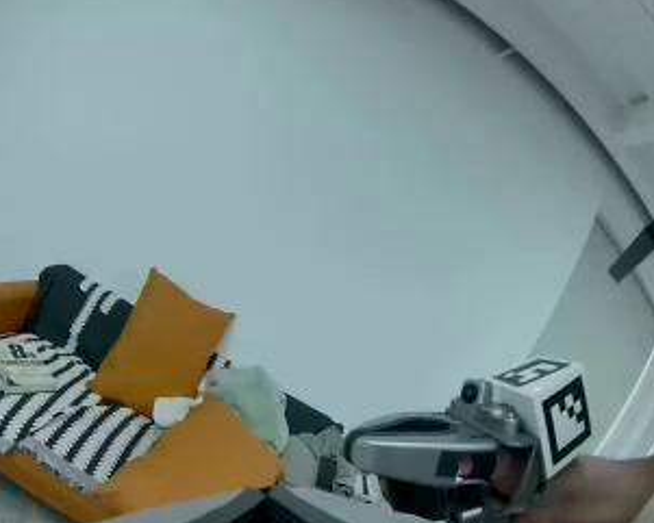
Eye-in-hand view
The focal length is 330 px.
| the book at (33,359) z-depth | 0.8 meters |
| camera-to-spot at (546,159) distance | 1.7 meters |
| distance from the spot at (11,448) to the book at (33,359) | 0.4 meters |
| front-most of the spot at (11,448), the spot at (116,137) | The spot at (11,448) |
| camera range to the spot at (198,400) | 1.1 meters |
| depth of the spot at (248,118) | 1.4 meters |
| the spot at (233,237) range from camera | 1.4 meters |
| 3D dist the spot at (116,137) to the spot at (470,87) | 1.7 meters |
